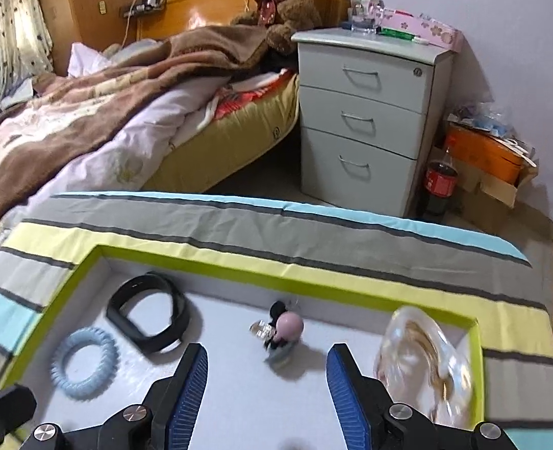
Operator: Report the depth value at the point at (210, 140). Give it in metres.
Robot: Judging by eye, the point at (210, 140) is 0.759 m from the camera.
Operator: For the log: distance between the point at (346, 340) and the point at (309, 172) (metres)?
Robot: The direct distance between the point at (346, 340) and the point at (309, 172) works out to 0.919 m.
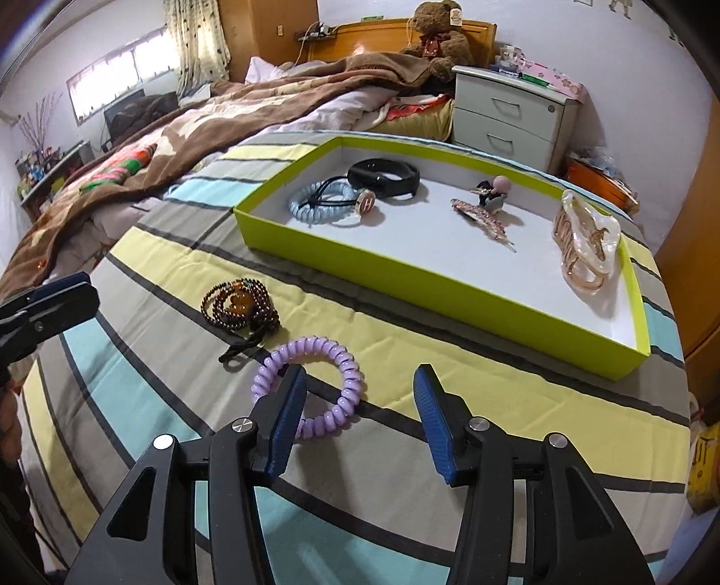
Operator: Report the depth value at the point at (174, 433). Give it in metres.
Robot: Judging by eye, the point at (174, 433) is 0.111 m from the camera.
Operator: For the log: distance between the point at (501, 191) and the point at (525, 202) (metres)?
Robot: The direct distance between the point at (501, 191) and the point at (525, 202) works out to 0.041 m.
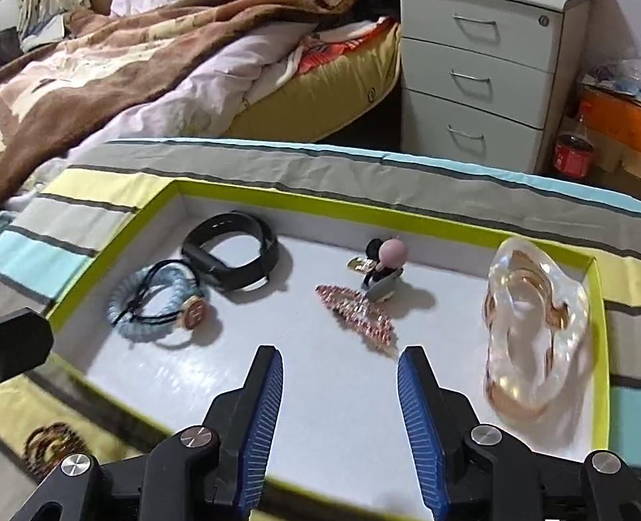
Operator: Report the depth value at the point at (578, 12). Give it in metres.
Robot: Judging by eye, the point at (578, 12) is 0.675 m from the camera.
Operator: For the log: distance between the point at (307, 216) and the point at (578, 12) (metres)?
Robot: The direct distance between the point at (307, 216) and the point at (578, 12) works out to 0.918 m.
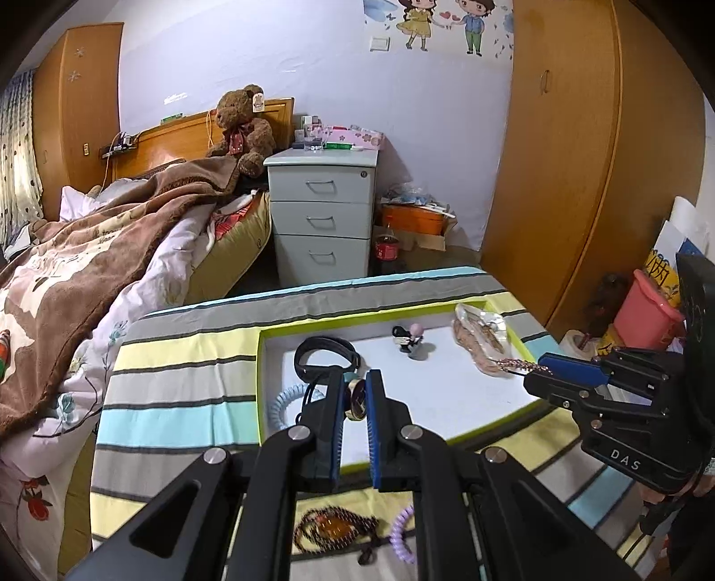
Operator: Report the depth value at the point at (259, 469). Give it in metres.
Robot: Judging by eye, the point at (259, 469) is 0.056 m from the camera.
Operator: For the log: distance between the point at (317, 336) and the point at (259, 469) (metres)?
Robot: The direct distance between the point at (317, 336) and the point at (259, 469) works out to 0.232 m.
